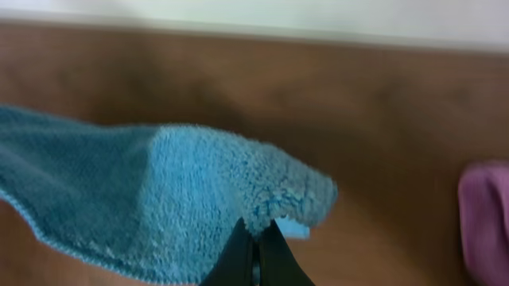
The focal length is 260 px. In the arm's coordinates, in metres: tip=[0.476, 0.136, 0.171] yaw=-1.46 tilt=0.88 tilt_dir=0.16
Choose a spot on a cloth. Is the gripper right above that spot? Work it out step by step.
Cloth: at (483, 194)
Going straight down, the gripper lands at: (262, 255)
Offset right in the picture ≈ 0.222 m
Offset up in the picture ≈ 0.058 m
Picture right, in the arm's axes = (cos(yaw), sin(yaw)) = (cos(-1.46), sin(-1.46)) = (0.111, -0.994)
Picture up, in the arm's axes = (-sin(yaw), cos(yaw)) = (0.994, 0.111)
Move = offset right * picture right + offset up * picture up = 0.222 * (0.111, -0.994) + 0.058 * (0.994, 0.111) = (0.082, -0.214) m
Goal = tip + move = (0.476, 0.136) + (0.082, -0.214) = (0.558, -0.078) m
Distance to move = sqrt(0.082^2 + (-0.214)^2) = 0.229 m
Lined up (within 0.02 m)? 0.229 >= 0.02, so no
